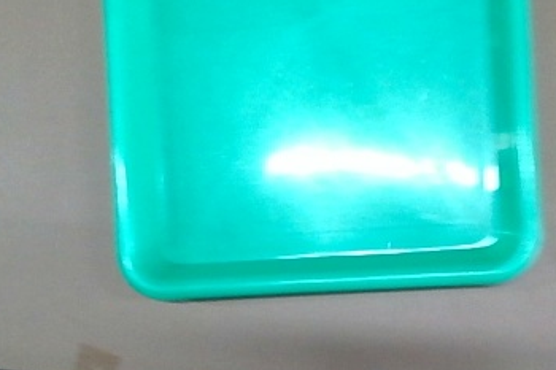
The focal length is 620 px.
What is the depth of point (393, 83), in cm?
37.9
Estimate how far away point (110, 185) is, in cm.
40.0
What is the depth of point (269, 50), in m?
0.387
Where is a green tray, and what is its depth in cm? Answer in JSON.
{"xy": [318, 38], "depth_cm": 38.4}
